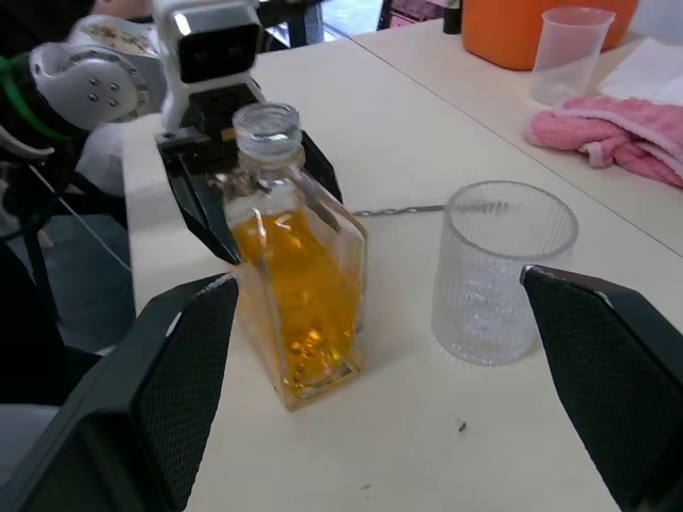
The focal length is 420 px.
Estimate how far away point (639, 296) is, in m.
0.07
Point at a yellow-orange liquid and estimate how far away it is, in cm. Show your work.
Pixel: (321, 346)
Edge pixels: (274, 303), (354, 275)
Apparent span = √((354 - 274)² + (303 - 275)²) = 85 px
Real span ≈ 4.2 cm
Distance = focal length × real span / apparent span = 420 × 4.2 / 85 = 20.8 cm
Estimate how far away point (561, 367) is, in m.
0.09
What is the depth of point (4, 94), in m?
0.26
